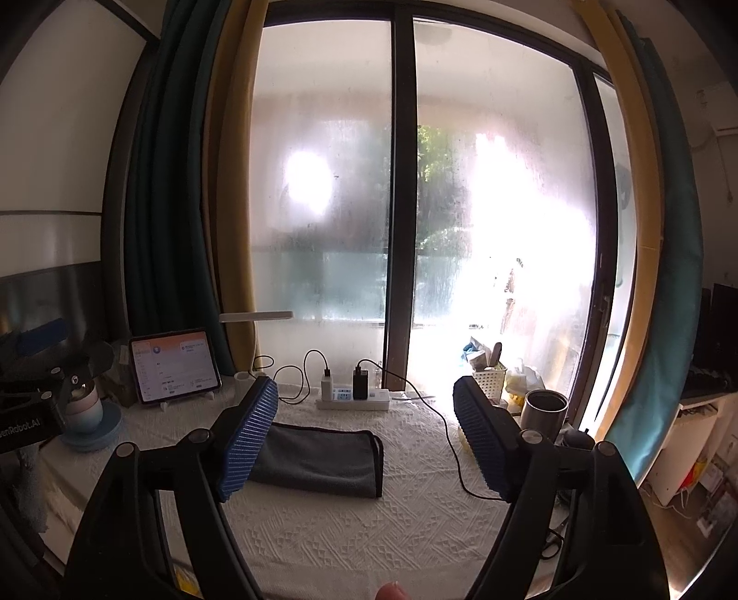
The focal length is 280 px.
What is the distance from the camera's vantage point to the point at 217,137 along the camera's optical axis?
1.910ft

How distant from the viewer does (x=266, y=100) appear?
733 mm

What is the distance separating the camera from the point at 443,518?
1.110 feet

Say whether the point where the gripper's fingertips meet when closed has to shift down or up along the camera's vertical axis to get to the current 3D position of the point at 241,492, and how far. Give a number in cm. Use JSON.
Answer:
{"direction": "down", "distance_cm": 28.5}

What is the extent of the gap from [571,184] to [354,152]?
78.4 cm

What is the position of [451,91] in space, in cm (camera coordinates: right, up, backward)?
(28.2, 69.0, -70.9)

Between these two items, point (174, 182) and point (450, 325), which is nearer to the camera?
point (174, 182)

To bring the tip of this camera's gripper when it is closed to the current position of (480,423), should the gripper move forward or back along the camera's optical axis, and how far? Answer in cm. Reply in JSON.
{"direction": "back", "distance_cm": 4.2}

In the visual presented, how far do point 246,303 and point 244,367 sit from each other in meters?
0.199

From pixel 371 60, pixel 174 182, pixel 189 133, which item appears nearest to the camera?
pixel 189 133

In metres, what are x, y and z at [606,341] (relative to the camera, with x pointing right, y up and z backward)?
(0.994, -0.161, -0.851)

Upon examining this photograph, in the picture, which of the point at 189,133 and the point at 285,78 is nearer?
the point at 189,133

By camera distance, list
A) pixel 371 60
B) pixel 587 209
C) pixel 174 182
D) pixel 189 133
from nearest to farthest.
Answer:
pixel 189 133, pixel 174 182, pixel 371 60, pixel 587 209

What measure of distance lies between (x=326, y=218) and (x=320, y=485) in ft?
2.298

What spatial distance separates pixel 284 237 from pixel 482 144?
69.4 centimetres

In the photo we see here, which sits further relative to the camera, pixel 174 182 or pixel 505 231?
pixel 505 231

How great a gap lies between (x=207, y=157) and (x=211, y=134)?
2.62 inches

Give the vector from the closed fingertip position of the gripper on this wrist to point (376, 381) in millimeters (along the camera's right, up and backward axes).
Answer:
(36, -226, -786)

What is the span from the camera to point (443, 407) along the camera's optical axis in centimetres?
68.8

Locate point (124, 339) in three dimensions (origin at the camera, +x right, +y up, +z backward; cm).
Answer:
(-65.8, -10.3, -56.6)

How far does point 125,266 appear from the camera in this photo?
607mm

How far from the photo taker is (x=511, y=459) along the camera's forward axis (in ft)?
0.219

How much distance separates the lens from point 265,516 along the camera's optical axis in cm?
32.8

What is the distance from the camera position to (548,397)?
16.83 inches

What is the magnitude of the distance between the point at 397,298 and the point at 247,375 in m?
0.469

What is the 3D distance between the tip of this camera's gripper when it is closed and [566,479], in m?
0.095

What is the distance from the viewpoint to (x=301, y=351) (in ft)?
2.962
